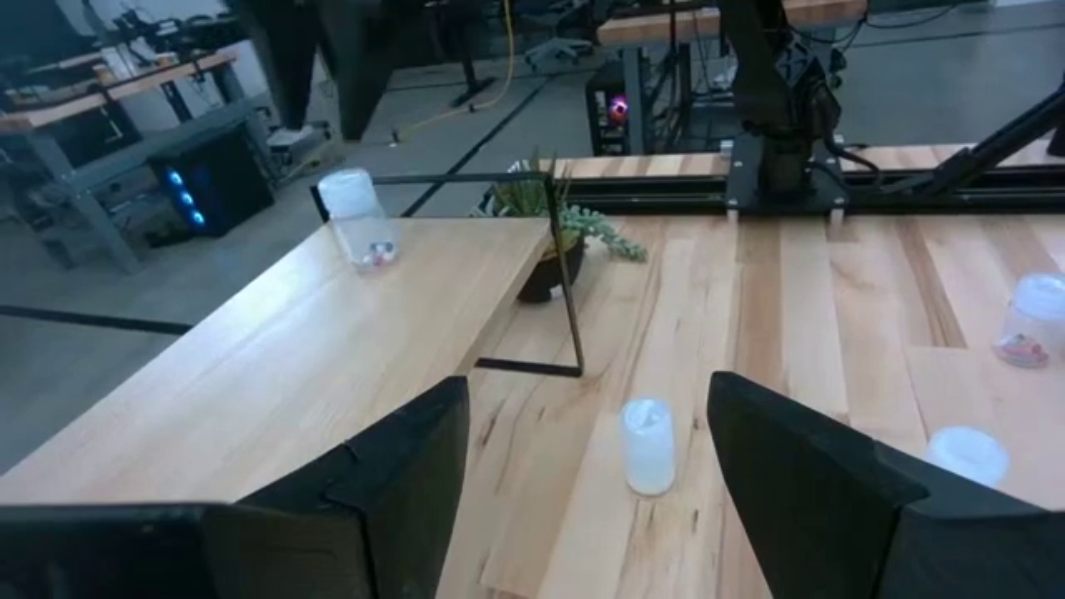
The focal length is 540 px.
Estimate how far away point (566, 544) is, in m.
0.340
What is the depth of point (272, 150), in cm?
371.2
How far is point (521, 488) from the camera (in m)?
0.382
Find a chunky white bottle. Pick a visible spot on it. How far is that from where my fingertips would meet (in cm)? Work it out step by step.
Where the fingertips would meet: at (587, 399), depth ≈ 11.0 cm
Chunky white bottle: at (644, 413), depth ≈ 33.6 cm
Ahead = object depth − fingertip depth = 33.6 − 11.0 = 22.6 cm
Right of the fingertips ≈ 5.7 cm
Down from the fingertips ≈ 4.8 cm
Total distance = √(ahead² + right² + down²) = √(22.6² + 5.7² + 4.8²) = 23.8 cm
